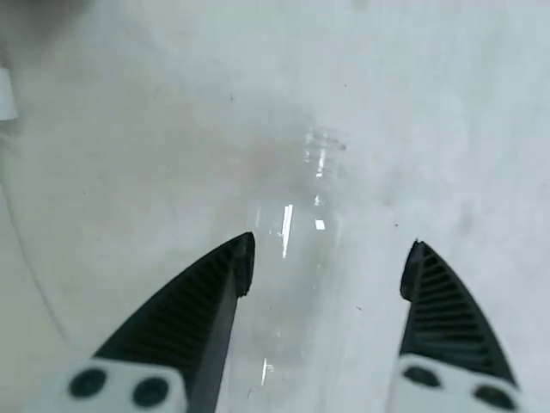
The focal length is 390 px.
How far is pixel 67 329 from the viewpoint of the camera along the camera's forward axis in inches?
7.23

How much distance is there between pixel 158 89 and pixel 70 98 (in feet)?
0.120

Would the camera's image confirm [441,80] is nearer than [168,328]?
No

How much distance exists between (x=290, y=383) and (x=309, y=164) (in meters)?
0.105

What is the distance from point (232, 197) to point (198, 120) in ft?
0.107

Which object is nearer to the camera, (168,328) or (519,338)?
(168,328)

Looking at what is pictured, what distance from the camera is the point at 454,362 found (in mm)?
81

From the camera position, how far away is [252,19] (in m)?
0.137

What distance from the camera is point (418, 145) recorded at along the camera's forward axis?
14.8 cm

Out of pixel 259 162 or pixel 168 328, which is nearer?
pixel 168 328

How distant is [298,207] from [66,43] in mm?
110

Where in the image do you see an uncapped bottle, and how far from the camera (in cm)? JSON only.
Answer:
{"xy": [296, 249], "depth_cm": 16.4}

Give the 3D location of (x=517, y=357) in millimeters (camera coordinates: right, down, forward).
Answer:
(106, 68, 175)

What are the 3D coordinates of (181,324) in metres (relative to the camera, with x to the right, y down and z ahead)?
(-0.025, 0.029, 0.094)

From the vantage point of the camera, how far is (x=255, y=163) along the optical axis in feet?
0.499

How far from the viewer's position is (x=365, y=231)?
0.525 ft

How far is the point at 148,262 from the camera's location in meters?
0.171

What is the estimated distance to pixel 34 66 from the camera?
149 millimetres
